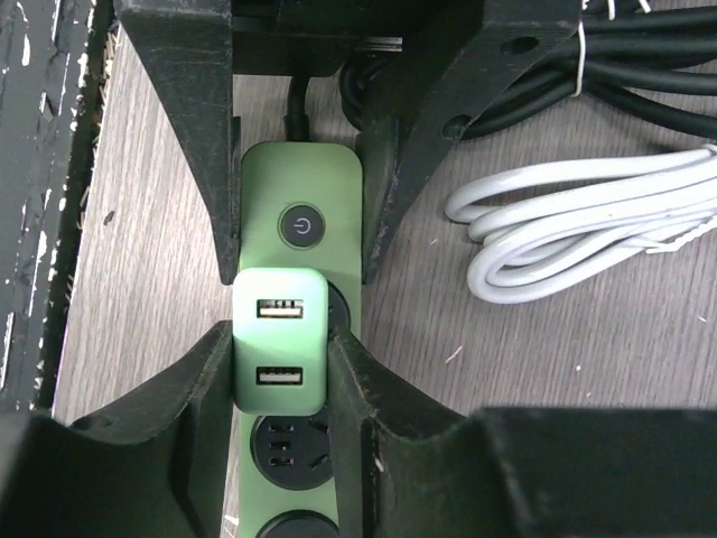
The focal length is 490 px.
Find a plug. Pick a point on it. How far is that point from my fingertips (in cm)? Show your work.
Where the fingertips would meet: pixel (278, 334), depth ≈ 14.9 cm
Plug: pixel (279, 294), depth ≈ 12.9 cm
Forward = object depth − fingertip depth = 12.9 − 14.9 = -2.0 cm
Right of the fingertips ≈ 0.1 cm
Down from the fingertips ≈ -1.3 cm
Total distance = √(forward² + right² + down²) = √((-2.0)² + 0.1² + (-1.3)²) = 2.4 cm
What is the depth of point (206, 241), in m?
0.22
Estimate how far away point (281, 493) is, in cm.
17.8
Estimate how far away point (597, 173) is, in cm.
16.4
